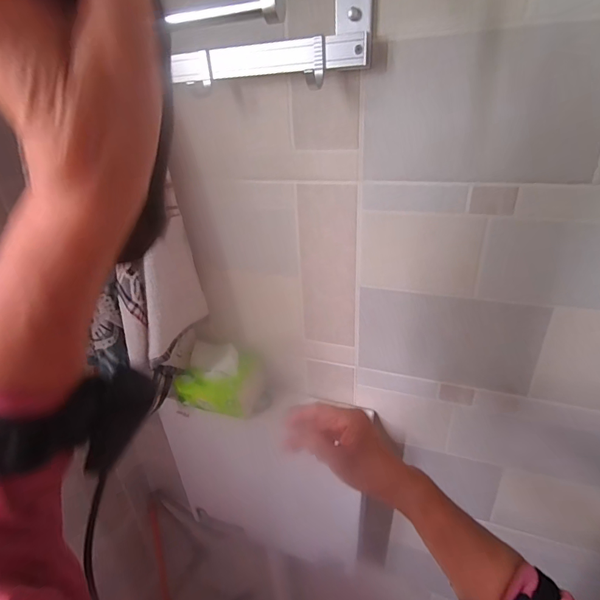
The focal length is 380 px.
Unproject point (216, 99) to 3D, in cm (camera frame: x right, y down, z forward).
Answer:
(-10.6, -25.6, 47.9)

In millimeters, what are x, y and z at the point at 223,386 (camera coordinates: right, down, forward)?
(-129, 147, 635)

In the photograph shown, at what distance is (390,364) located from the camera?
0.603 m

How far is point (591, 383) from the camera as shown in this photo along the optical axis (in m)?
0.516

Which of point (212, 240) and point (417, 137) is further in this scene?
point (212, 240)

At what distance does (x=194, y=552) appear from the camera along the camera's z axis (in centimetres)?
118.4

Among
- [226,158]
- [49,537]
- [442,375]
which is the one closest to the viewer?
[49,537]

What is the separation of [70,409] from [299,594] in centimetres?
127.1

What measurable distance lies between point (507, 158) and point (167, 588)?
138.5cm

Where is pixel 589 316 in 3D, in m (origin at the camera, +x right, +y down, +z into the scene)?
(0.365, 0.021, 0.472)

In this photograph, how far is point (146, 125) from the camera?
0.152 metres

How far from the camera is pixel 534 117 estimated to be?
39.7 cm

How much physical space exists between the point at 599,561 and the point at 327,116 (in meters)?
0.837

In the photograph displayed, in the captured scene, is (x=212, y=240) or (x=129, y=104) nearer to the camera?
(x=129, y=104)

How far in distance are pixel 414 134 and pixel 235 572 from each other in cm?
141.3

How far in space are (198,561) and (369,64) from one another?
140.0 centimetres

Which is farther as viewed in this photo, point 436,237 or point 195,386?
point 195,386

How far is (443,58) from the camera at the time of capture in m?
0.401

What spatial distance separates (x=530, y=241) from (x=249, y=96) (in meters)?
0.389

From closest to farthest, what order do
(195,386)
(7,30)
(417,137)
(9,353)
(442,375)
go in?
(7,30), (9,353), (417,137), (442,375), (195,386)

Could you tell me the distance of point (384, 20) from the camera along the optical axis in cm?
40.2

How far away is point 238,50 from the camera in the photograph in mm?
448

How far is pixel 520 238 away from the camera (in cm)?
44.9
